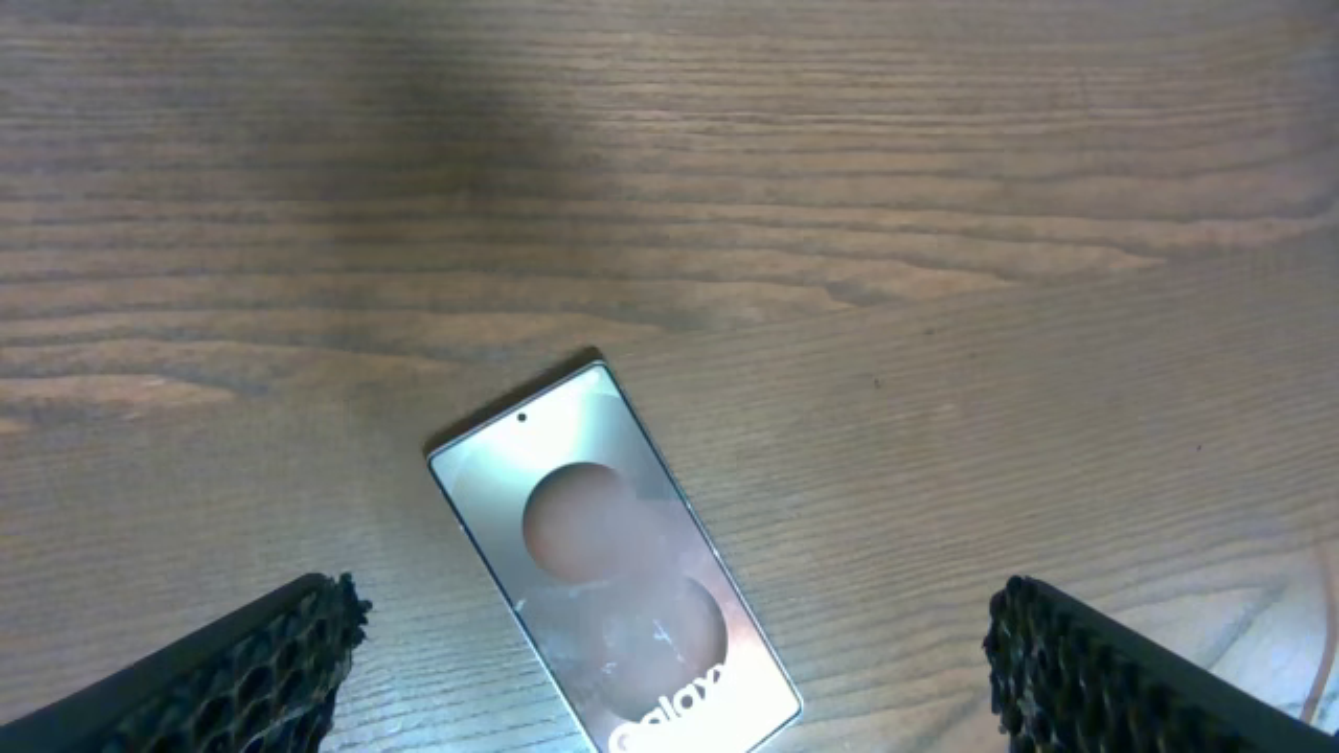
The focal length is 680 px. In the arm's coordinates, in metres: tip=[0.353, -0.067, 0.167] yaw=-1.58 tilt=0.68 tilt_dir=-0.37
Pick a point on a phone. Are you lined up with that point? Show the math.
Phone: at (574, 511)
Spot straight below the gripper: (548, 541)
Error right in the picture ≈ 0.009 m
Error up in the picture ≈ 0.011 m
Picture right, in the arm's axes = (cos(yaw), sin(yaw)) = (cos(-1.58), sin(-1.58)) = (-0.009, -1.000)
Picture up, in the arm's axes = (-sin(yaw), cos(yaw)) = (1.000, -0.009)
Move = error right × picture right + error up × picture up = 0.009 × (-0.009, -1.000) + 0.011 × (1.000, -0.009) = (0.011, -0.009) m
Target = tip + move = (0.353, -0.067) + (0.011, -0.009) = (0.364, -0.076) m
Length of the move = √(0.011² + (-0.009)²) = 0.014 m
Lined up (within 0.02 m)? 0.014 < 0.02, so yes
